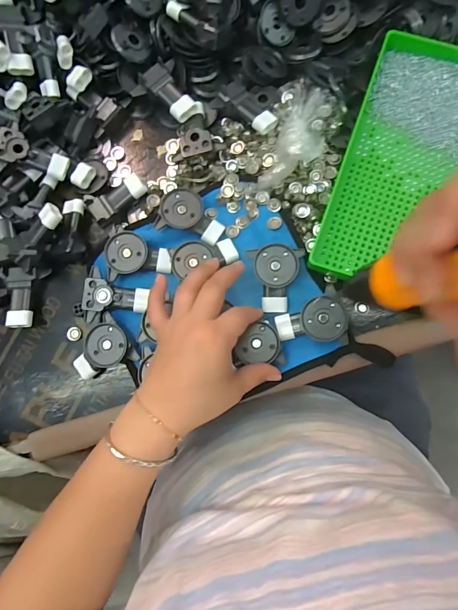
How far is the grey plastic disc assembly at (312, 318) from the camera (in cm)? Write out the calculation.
Endpoints: (278, 336), (346, 311)
Actual span ≈ 6.9 cm
Apparent span = √((346 - 278)² + (336 - 311)²) = 72 px
Focal length ≈ 350 px
Depth = focal length × actual span / apparent span = 350 × 6.9 / 72 = 33.5 cm
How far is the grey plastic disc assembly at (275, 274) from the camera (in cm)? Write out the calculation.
Endpoints: (275, 244), (275, 314)
Actual span ≈ 6.9 cm
Apparent span = 314 - 244 = 70 px
Depth = focal length × actual span / apparent span = 350 × 6.9 / 70 = 34.5 cm
